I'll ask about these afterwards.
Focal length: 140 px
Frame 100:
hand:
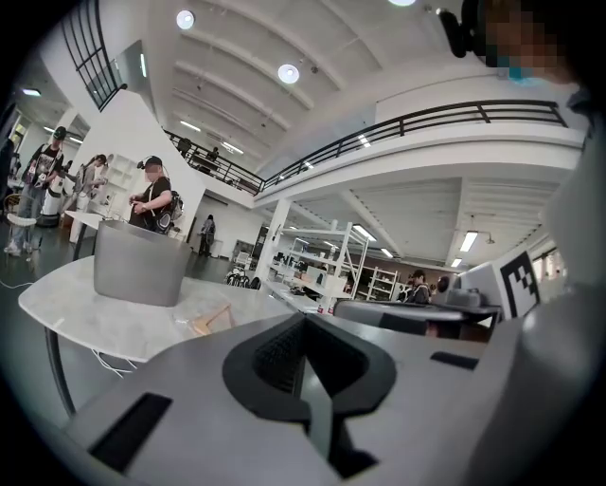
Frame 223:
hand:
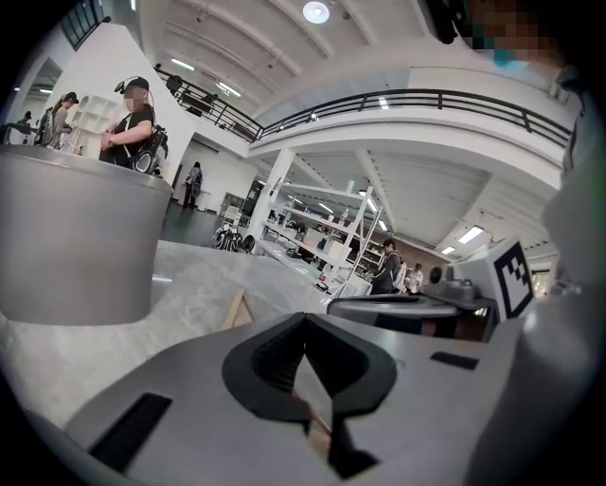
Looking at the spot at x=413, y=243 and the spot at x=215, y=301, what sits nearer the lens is the spot at x=215, y=301.
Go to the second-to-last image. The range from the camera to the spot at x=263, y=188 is 5.53 m.
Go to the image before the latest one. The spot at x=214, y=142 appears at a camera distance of 6.13 m.
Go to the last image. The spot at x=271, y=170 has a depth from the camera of 2.81 m.
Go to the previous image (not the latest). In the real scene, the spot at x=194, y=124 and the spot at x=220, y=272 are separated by 7.46 m, point to point.
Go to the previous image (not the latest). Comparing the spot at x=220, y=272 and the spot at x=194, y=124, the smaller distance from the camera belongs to the spot at x=220, y=272.
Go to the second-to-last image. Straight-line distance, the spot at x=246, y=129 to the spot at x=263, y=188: 3.17 m.
